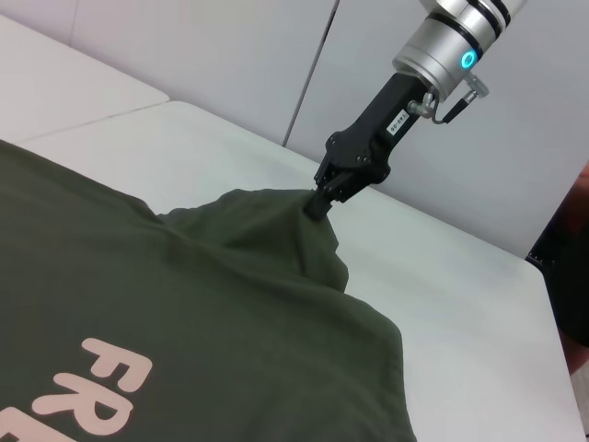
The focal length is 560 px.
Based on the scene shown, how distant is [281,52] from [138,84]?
0.739 ft

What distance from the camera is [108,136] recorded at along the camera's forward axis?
25.52 inches

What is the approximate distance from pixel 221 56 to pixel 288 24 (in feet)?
0.375

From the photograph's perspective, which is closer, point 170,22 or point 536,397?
point 536,397

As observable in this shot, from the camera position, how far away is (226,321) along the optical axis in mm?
427

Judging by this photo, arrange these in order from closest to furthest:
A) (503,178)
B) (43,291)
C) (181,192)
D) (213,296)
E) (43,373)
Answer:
1. (43,373)
2. (43,291)
3. (213,296)
4. (181,192)
5. (503,178)

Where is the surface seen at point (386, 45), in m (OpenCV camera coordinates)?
(0.129, -0.236, 0.743)

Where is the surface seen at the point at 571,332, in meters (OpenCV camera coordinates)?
(0.549, 0.211, 1.101)

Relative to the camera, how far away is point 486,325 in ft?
1.885

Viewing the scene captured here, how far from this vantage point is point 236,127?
839 mm

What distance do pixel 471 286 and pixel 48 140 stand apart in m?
0.487

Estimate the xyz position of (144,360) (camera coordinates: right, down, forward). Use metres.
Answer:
(-0.093, 0.088, 0.363)

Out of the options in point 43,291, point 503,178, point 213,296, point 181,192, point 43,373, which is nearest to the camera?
point 43,373

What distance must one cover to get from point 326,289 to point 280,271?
0.045 meters

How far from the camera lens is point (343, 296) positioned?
497 millimetres

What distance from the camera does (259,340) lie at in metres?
0.420

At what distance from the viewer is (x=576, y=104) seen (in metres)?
0.700

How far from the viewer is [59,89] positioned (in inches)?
28.39

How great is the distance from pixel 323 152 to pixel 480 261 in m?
0.269

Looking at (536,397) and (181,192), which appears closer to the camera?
(536,397)

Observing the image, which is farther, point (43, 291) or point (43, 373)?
point (43, 291)

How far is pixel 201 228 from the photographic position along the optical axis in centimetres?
52.8

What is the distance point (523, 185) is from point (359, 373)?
449 millimetres
